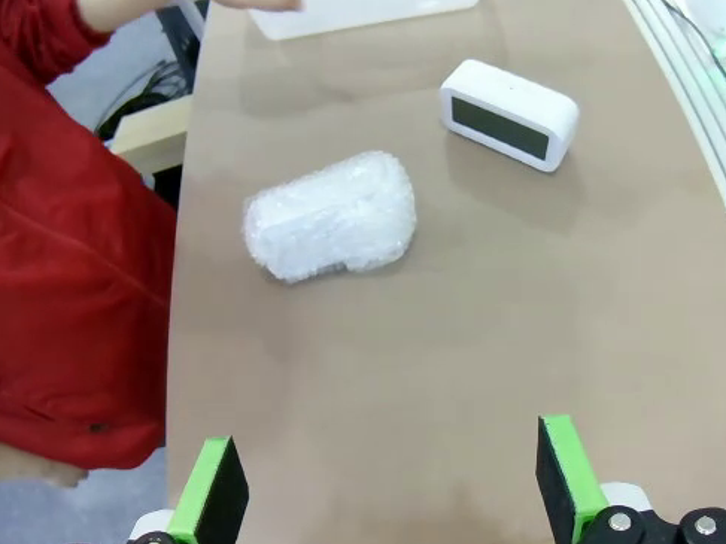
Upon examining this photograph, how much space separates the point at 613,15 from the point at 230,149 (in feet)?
1.726

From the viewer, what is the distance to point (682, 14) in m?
0.757

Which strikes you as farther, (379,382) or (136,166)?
(136,166)

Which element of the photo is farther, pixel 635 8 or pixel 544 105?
pixel 635 8

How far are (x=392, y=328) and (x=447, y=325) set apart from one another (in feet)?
0.167

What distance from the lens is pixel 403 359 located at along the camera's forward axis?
48.4cm

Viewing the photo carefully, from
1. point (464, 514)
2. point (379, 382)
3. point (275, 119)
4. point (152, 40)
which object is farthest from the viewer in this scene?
point (152, 40)

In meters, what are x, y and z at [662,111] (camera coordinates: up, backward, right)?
(0.188, -0.538, 0.342)

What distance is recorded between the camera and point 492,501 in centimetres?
41.7

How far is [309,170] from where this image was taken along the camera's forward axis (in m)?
0.589

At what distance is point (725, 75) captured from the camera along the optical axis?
26.35 inches

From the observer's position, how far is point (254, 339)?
0.520 m

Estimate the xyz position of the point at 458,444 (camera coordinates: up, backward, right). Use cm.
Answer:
(-14.8, -44.3, 8.1)

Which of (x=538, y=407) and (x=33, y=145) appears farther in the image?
(x=33, y=145)

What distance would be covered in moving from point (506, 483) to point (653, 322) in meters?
0.201

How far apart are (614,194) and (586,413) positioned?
22.6cm

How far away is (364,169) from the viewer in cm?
47.2

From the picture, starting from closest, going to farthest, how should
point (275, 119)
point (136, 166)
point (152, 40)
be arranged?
1. point (275, 119)
2. point (136, 166)
3. point (152, 40)

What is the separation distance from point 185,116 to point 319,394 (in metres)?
1.387

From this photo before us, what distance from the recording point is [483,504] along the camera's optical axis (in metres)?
0.418

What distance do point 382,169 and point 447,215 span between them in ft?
0.330

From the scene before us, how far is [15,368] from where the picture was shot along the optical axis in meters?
0.469

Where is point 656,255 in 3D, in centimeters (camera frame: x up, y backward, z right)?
(1.8, -47.3, 28.5)
